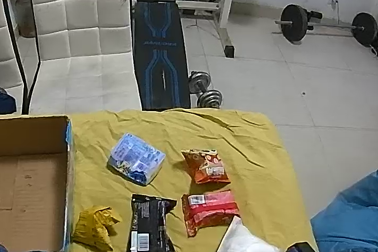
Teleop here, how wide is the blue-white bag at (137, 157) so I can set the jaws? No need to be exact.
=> 4 in
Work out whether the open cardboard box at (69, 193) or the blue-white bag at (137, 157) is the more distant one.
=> The blue-white bag
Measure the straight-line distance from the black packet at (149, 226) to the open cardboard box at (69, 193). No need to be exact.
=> 6 in
